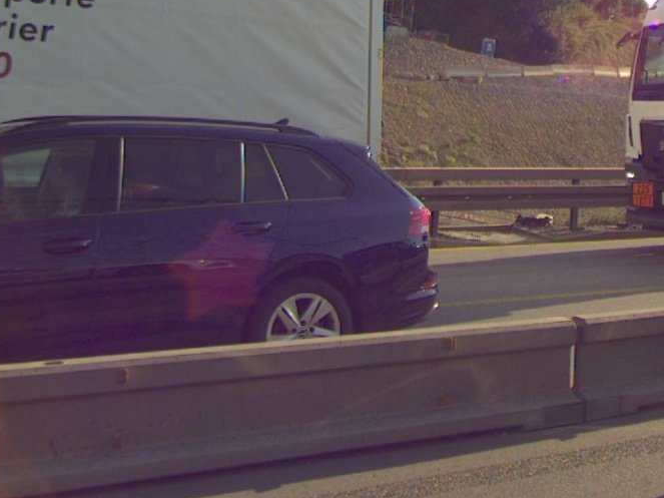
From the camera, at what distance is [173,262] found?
541cm

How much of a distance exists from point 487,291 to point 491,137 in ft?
222

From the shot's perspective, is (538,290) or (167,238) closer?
(167,238)

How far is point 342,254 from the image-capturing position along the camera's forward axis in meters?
5.70

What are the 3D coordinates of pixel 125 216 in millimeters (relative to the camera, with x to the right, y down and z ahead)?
(-1034, -166, 5226)

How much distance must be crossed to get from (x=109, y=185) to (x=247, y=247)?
826 millimetres

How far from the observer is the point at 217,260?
5.41 meters

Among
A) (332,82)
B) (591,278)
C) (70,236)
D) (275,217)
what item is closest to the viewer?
(70,236)

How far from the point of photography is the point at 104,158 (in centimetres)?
571

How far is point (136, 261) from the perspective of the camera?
5235mm

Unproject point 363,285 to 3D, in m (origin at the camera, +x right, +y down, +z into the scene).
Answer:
(0.19, 0.20, 5.90)

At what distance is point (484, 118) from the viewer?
7652cm

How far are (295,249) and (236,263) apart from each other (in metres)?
0.37

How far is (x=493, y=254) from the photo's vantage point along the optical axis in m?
11.1

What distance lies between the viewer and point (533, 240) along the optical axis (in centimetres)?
1232

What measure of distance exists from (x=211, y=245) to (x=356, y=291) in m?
0.94

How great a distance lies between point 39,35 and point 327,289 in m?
3.28

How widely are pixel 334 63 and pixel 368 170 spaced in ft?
8.67

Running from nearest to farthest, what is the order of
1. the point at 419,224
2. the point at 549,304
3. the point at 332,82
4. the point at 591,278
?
the point at 419,224, the point at 549,304, the point at 332,82, the point at 591,278

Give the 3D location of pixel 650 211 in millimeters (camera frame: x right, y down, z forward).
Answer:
(3914, -415, 11792)

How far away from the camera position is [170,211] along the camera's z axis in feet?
18.0

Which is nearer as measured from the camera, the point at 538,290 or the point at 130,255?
the point at 130,255

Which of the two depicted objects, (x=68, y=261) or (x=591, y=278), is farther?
(x=591, y=278)
